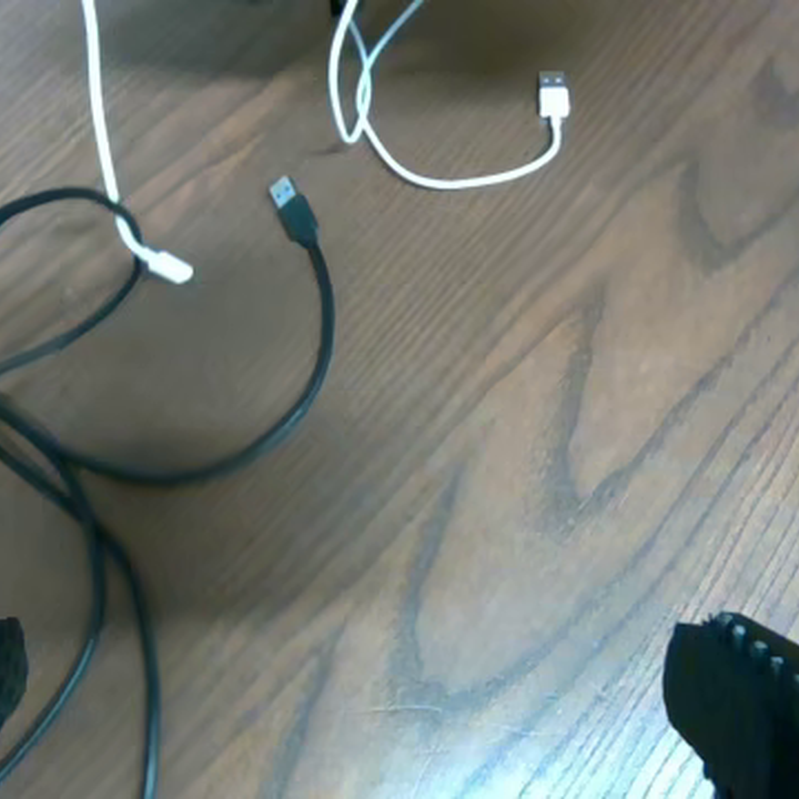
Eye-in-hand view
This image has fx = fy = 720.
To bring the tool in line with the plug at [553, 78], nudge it right.
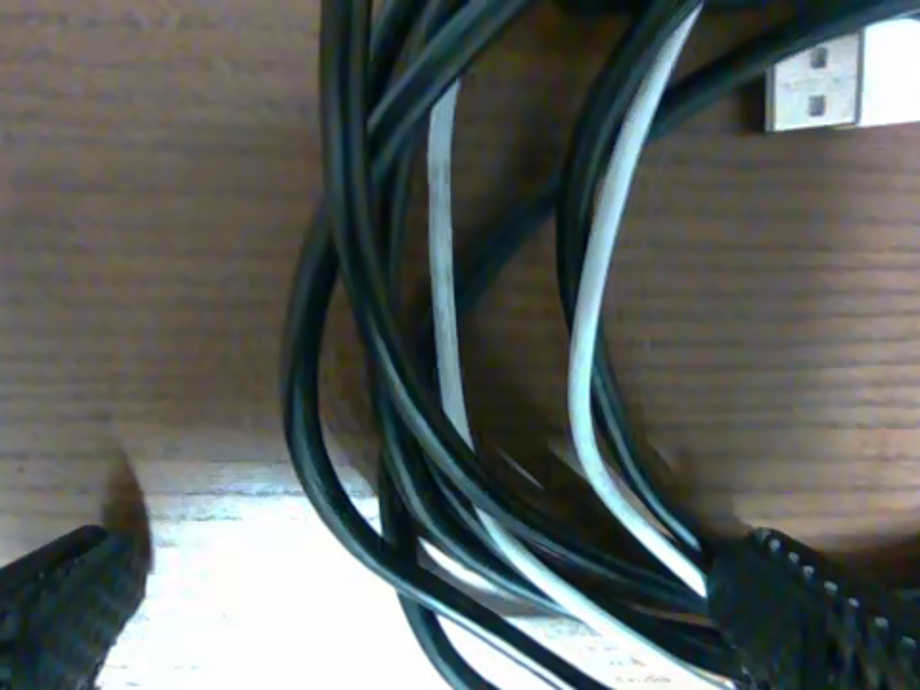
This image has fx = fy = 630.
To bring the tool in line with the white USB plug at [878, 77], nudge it right.
